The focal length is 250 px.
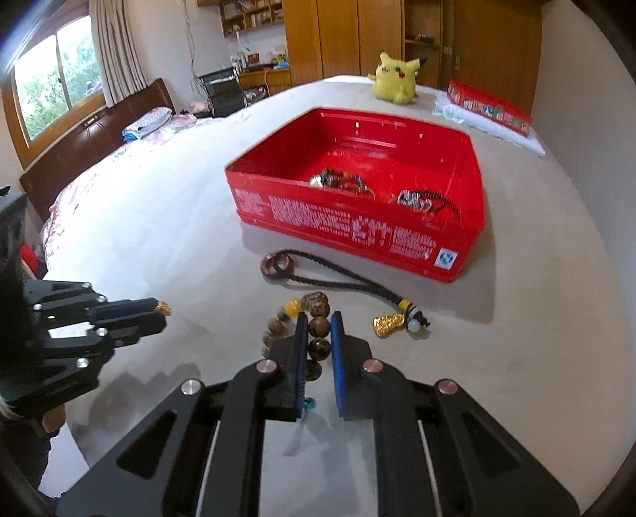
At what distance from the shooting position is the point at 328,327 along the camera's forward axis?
4.62 inches

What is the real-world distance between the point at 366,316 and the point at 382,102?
0.647 m

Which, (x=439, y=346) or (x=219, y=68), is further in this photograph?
(x=219, y=68)

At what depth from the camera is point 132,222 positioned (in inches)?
11.69

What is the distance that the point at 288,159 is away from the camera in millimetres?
319

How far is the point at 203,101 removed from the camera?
2.135 meters

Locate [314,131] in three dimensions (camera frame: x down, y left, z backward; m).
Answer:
(-0.210, 0.007, -0.357)

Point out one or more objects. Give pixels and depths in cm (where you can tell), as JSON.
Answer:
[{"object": "gold nugget charm", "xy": [387, 326], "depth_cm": 17.4}, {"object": "brown bead bracelet", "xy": [318, 327]}, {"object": "open red tin", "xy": [417, 247], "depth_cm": 18.5}, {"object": "dark cord", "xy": [338, 283]}, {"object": "wooden ring", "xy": [276, 265]}]

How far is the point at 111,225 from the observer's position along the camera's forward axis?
0.997ft

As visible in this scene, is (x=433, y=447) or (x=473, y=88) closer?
(x=433, y=447)

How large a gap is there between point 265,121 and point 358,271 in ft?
1.532

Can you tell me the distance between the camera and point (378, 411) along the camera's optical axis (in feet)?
0.201

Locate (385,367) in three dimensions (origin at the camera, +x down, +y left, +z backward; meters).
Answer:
(0.037, -0.023, -0.078)

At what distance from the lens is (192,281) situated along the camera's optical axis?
0.711 ft

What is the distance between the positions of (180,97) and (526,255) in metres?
3.142

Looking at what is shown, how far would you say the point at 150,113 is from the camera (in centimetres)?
156.6

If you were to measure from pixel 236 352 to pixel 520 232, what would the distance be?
13.46 inches

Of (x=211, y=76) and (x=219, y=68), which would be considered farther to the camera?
(x=219, y=68)
